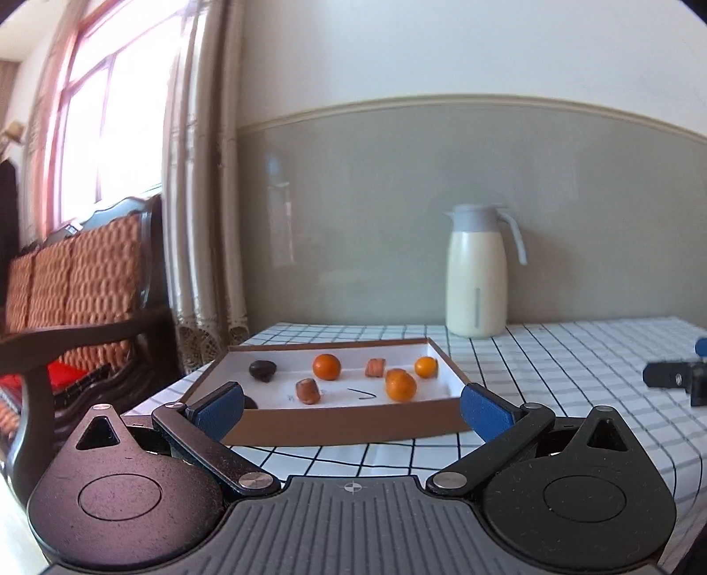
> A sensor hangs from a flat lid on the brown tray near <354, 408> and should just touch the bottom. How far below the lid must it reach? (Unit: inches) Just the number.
1.7
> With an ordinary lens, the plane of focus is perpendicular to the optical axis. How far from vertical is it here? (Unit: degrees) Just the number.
9
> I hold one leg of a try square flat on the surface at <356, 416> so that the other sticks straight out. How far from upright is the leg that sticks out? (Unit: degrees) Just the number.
90
